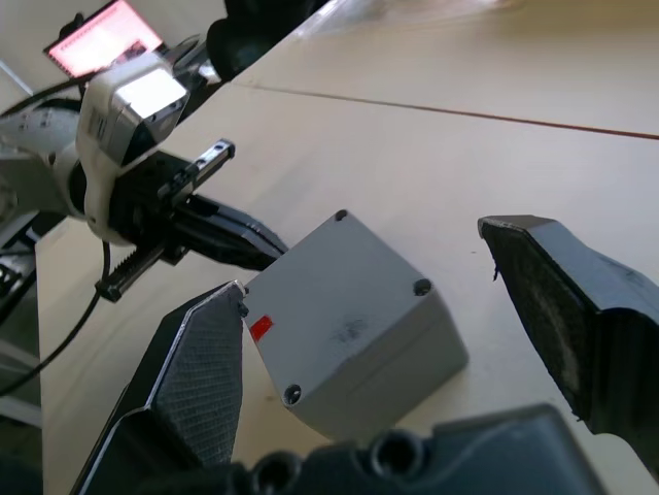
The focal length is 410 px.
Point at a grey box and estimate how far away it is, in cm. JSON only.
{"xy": [357, 340], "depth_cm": 14.8}
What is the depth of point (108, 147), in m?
0.20
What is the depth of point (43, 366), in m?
0.36
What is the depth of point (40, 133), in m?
0.25
